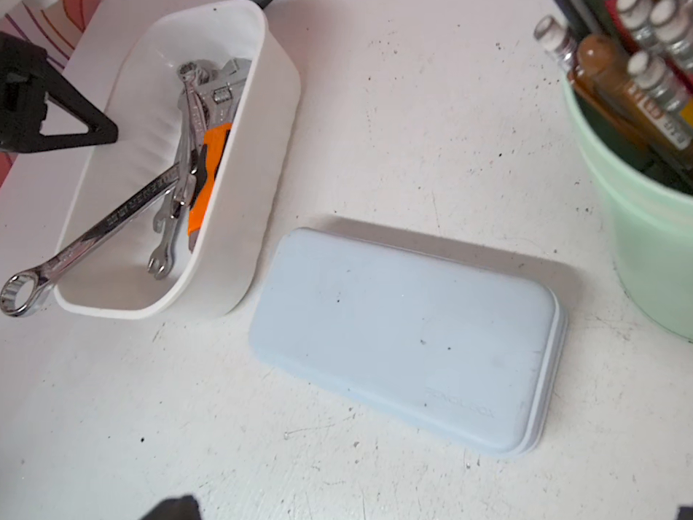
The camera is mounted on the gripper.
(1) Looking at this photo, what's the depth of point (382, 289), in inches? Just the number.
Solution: 12.2
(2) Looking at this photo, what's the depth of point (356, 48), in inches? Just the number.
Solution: 16.9
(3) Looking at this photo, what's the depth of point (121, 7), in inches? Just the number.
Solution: 27.3
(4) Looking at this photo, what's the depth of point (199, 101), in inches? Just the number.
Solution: 19.6
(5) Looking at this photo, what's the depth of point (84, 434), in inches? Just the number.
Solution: 18.3
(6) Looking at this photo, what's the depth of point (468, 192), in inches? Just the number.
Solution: 12.7
